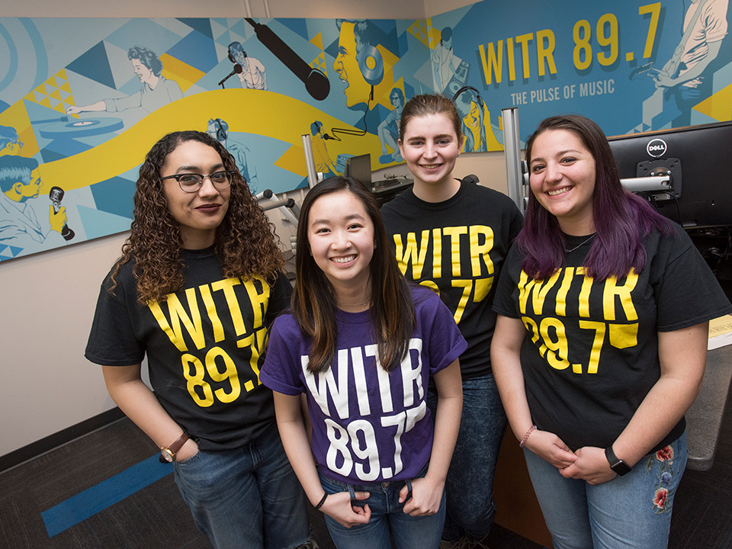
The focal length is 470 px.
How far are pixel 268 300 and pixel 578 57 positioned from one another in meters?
3.63

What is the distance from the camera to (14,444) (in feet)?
9.05

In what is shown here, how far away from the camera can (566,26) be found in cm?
374

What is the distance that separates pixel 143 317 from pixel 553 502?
1.11 m

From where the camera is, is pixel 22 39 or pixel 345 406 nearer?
pixel 345 406

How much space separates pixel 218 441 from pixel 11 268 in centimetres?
224

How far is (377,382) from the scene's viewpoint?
1038 millimetres

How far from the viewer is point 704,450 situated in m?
1.10

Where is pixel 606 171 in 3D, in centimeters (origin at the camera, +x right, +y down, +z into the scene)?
(54, -23, 105)

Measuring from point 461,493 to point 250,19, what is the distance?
343 centimetres

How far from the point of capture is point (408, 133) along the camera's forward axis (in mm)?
1393

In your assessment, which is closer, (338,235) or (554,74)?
(338,235)

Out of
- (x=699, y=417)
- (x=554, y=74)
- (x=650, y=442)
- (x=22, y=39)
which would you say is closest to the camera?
(x=650, y=442)

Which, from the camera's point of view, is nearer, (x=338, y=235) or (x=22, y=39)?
(x=338, y=235)

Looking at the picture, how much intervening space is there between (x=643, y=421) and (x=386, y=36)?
4246 millimetres

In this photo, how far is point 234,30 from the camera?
337cm

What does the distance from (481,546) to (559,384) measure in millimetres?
957

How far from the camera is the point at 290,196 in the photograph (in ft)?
12.6

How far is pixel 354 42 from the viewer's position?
164 inches

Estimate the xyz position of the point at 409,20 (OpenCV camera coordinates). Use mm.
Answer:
(418, -2452, 4562)

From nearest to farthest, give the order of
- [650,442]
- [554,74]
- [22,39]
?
[650,442]
[22,39]
[554,74]

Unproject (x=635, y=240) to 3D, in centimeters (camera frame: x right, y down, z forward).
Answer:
(58, -7, 100)

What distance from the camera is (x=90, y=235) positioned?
2.89 metres
